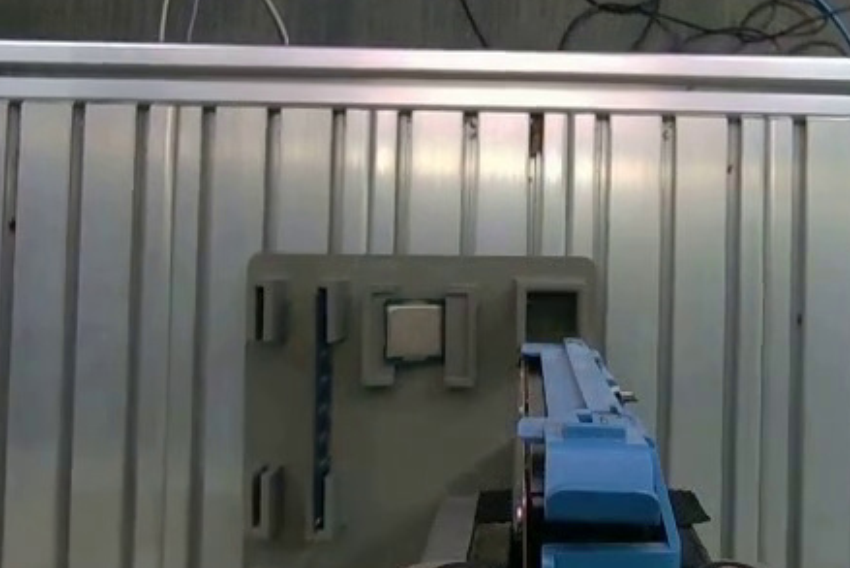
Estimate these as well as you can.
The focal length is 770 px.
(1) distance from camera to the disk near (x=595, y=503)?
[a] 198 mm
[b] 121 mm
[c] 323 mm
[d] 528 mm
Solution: [b]
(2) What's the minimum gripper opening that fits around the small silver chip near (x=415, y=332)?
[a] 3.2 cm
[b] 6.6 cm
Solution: [a]
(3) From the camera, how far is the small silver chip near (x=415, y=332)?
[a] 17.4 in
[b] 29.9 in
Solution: [a]
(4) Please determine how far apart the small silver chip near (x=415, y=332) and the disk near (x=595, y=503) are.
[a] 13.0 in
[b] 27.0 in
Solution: [a]
